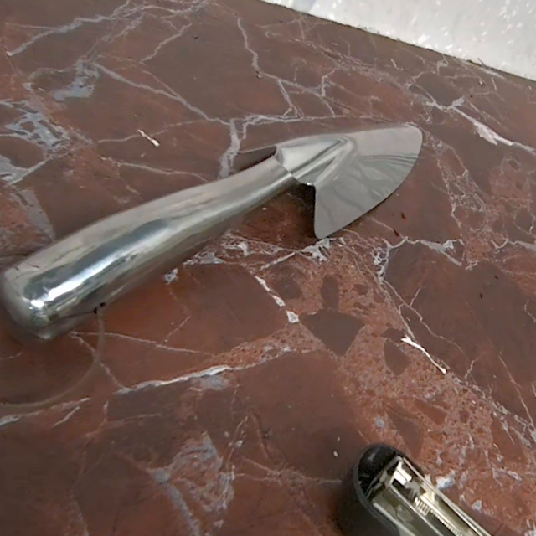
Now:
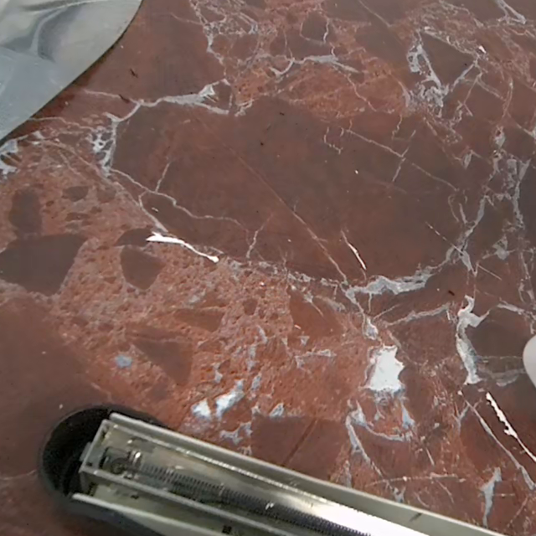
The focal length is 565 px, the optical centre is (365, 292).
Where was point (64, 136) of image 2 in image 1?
[357, 247]
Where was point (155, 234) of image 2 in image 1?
[406, 337]
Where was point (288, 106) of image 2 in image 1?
[501, 274]
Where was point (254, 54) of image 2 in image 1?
[481, 227]
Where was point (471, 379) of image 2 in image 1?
out of view
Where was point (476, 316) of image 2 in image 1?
out of view
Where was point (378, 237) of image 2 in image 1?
out of view
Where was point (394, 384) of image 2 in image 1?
out of view
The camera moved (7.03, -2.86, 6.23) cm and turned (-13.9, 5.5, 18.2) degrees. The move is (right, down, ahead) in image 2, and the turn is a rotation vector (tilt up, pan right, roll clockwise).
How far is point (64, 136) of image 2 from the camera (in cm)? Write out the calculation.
In image 1: (357, 247)
Lens distortion: small, but non-square pixels can throw off triangulation
Depth ≈ 22.7 cm
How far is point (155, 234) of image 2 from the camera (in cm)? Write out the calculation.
In image 1: (406, 337)
Lens distortion: small
With the camera's turn undone = (406, 337) rotated by (13.9, -5.5, -18.2) degrees = (343, 195)
Disparity in x = 343 − 155 = 188 px
Pixels from centre = 343 − 365 = -22 px
Depth = (focal length × move right − pixels from centre × move ahead) ÷ disparity = (565 × 7.03 − (-22) × 6.23) ÷ 188 = (3971.95 − (-137.06)) ÷ 188 = 4109.01 ÷ 188 = 21.9 cm
